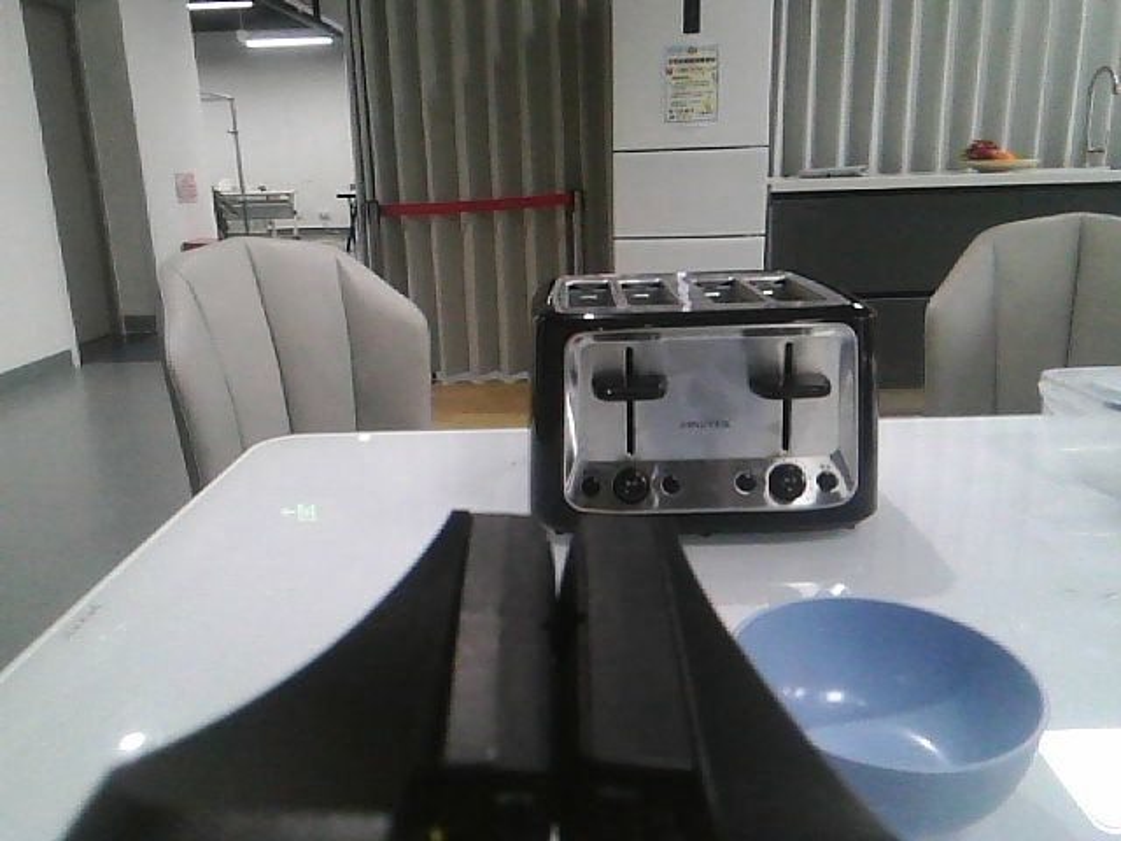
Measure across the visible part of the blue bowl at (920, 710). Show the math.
Physical size ≈ 12.8 cm
Edge pixels: (829, 597), (1001, 803)
Size in pixels = √((1001 − 829)² + (803 − 597)²) = 268 px
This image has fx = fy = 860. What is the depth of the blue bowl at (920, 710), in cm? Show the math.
Distance from the camera = focal length × physical size ÷ size in pixels = 860 × 12.8 ÷ 268 = 41.1 cm
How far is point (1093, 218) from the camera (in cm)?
171.4
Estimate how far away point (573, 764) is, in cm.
7.2
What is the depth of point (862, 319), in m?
0.62
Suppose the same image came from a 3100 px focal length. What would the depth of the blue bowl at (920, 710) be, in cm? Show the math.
Distance from the camera = focal length × physical size ÷ size in pixels = 3100 × 12.8 ÷ 268 = 148.1 cm
